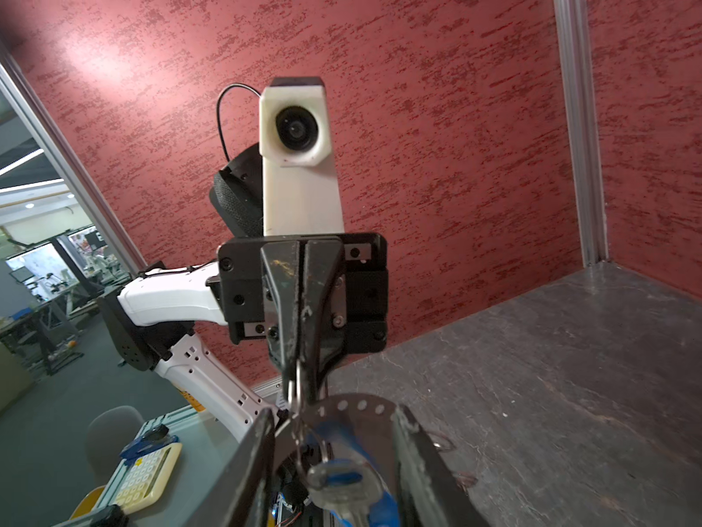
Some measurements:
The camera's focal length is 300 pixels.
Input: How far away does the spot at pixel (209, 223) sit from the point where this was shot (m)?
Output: 0.655 m
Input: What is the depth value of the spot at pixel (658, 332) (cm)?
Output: 54.6 cm
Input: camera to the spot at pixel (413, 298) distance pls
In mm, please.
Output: 777 mm
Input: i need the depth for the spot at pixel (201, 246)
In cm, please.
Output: 67.1 cm
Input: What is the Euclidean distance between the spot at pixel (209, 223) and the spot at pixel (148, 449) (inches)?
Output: 22.0 in
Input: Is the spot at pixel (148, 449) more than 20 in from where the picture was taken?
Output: yes
